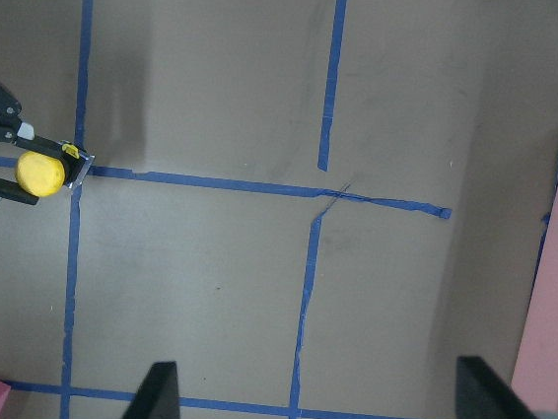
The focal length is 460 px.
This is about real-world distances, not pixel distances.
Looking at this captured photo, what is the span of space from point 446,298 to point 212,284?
242 millimetres

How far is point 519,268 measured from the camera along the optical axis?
1.544ft

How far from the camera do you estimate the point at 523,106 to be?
44.8cm

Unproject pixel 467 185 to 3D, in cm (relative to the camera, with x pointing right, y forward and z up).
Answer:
(18.9, 45.8, 2.4)

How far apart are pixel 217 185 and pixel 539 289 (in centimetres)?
33.9

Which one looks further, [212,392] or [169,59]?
[212,392]

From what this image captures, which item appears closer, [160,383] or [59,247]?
[160,383]

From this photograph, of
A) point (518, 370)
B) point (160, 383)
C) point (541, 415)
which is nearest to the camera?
point (160, 383)

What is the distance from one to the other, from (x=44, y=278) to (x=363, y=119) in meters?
0.360

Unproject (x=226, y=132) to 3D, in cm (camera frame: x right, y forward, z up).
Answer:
(-5.2, 45.0, 7.6)

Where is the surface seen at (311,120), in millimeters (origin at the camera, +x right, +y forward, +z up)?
(31, 448, 87)

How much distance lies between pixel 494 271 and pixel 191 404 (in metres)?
0.346

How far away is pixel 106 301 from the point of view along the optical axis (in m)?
0.473

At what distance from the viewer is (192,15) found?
43.4 centimetres

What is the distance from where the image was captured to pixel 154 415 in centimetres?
12.0

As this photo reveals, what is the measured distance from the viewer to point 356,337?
480 mm

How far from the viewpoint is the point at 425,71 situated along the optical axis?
0.442m

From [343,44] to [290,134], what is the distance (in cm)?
9.9

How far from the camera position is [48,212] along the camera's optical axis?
460 millimetres

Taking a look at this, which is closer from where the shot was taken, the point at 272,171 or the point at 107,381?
the point at 272,171

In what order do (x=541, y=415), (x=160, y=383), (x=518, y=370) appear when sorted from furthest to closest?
(x=518, y=370) → (x=541, y=415) → (x=160, y=383)

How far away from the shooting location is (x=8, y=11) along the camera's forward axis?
43.3 centimetres

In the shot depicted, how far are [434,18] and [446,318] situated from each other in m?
0.301
